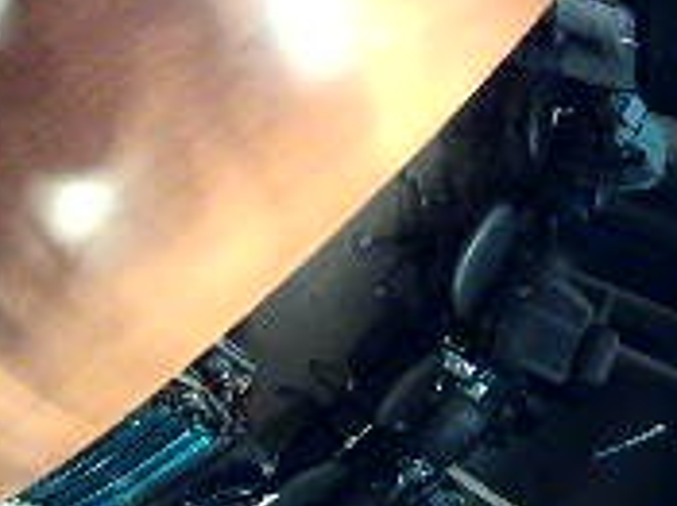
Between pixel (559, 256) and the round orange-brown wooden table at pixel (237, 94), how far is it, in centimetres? roughly 219.4 cm
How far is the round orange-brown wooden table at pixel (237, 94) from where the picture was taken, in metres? 0.113 m or so.
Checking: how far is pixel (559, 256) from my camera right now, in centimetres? I'd say 168.5 cm.
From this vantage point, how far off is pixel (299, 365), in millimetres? It's roughly 1565 mm from the lens.
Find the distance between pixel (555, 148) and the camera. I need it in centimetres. About 162.2 cm.
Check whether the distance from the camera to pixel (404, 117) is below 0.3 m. yes
